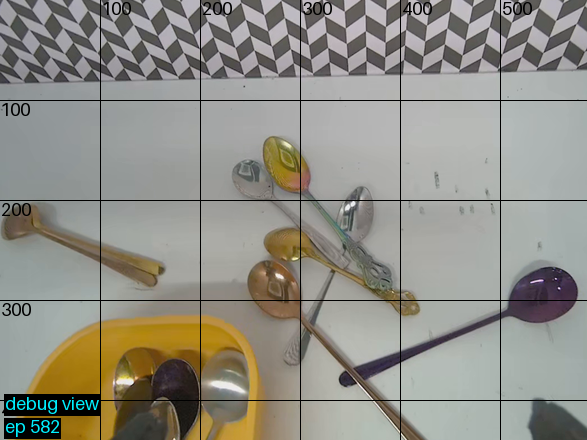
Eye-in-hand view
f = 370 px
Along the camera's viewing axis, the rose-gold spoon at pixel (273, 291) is 34 centimetres out.
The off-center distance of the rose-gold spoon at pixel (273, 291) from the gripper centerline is 5 centimetres to the left.
